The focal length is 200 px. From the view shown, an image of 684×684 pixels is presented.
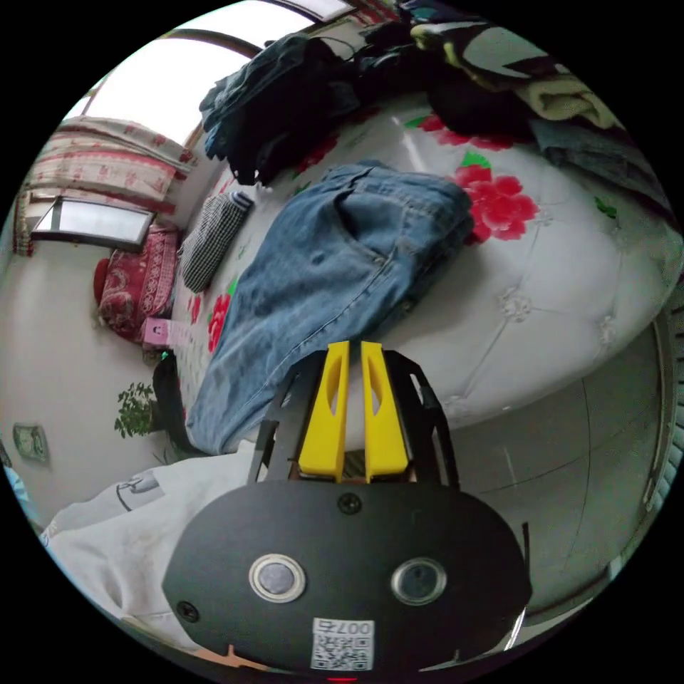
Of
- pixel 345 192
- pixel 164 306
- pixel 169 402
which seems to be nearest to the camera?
pixel 345 192

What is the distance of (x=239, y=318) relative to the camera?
398mm

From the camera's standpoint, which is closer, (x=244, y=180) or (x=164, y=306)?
(x=244, y=180)

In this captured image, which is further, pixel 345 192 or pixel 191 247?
pixel 191 247

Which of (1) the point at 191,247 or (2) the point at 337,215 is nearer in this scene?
(2) the point at 337,215

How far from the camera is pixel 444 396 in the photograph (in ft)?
0.61

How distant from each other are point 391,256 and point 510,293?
12.5 centimetres

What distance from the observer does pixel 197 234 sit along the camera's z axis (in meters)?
0.54

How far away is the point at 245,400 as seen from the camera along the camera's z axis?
0.40m

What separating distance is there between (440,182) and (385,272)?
0.346 feet

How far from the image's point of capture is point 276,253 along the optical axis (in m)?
0.30

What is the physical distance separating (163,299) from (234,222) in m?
1.37

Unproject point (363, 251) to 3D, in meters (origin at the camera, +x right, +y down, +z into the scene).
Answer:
(0.026, -0.111, 0.209)

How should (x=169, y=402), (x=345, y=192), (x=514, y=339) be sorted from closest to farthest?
(x=514, y=339) < (x=345, y=192) < (x=169, y=402)

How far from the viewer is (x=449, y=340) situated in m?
0.19

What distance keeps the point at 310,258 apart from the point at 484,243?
0.718 feet

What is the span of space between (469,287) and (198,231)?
2.698ft

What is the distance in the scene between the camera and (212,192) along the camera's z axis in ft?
3.54

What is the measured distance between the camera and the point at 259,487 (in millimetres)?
48

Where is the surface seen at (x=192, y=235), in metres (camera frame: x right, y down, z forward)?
(-0.563, -0.435, 0.569)

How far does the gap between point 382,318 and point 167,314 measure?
1906mm

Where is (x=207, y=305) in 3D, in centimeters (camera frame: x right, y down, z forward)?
(-50.3, -16.9, 65.9)

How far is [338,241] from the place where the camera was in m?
0.23
